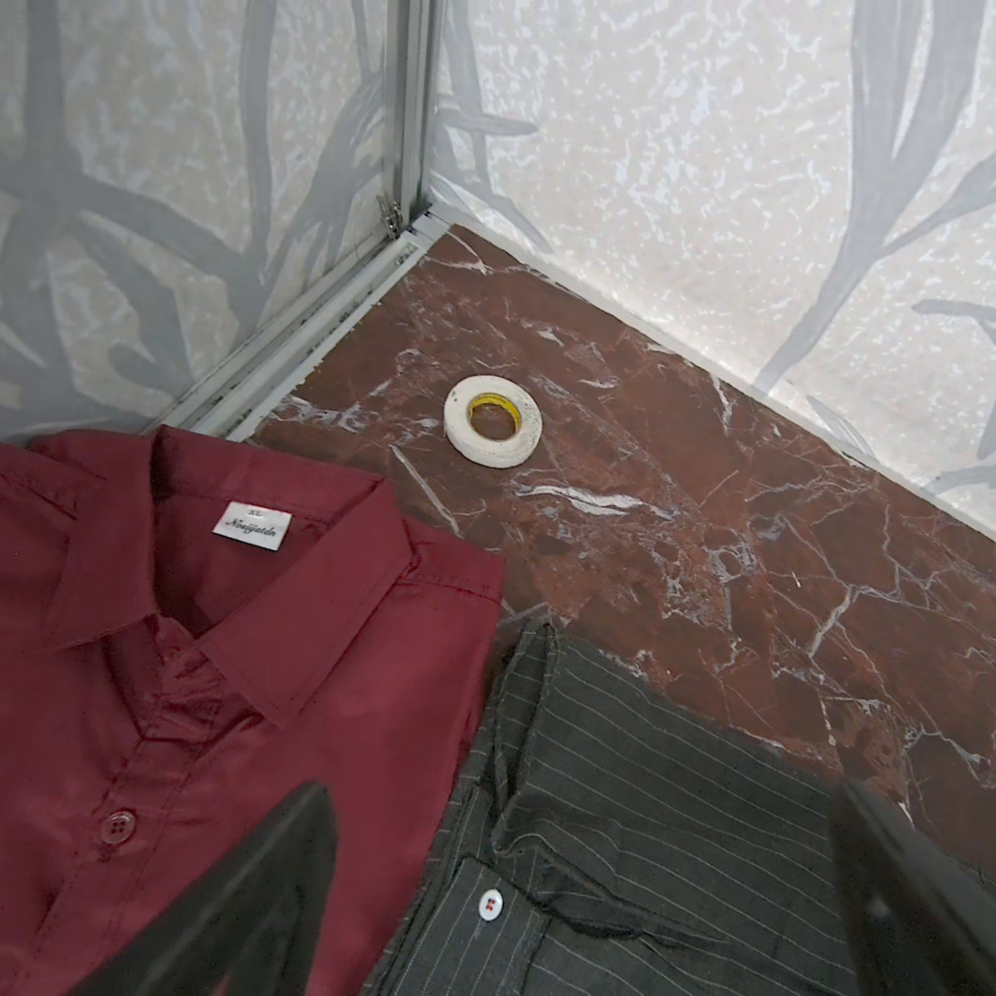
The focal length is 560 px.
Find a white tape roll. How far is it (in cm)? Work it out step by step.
Position in the image: (482, 388)
Opposite edges: (444, 421), (541, 421)
Size in the image = 541 − 444 = 97 px
Real size ≈ 7.2 cm
Depth = focal length × real size / size in the image = 560 × 7.2 / 97 = 41.6 cm
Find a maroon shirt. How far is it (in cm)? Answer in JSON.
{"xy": [84, 679], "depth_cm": 25.5}
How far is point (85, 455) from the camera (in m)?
0.309
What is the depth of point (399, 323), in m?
0.447
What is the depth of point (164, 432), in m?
0.320
